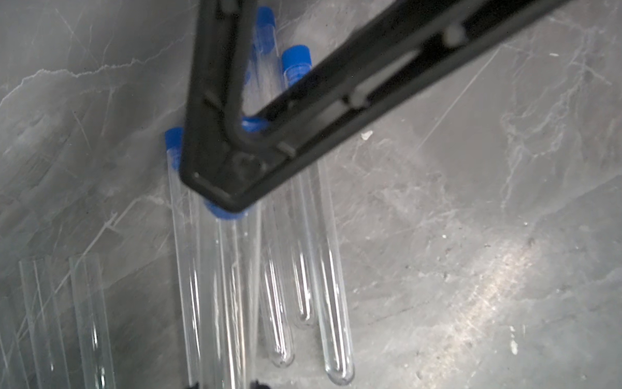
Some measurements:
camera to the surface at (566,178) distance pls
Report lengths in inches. ~7.7 inches
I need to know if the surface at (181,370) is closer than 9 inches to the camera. yep
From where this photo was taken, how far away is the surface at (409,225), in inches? ~7.4 inches
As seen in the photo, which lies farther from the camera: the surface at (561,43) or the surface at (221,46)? the surface at (561,43)
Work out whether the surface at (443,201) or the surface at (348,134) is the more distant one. the surface at (443,201)
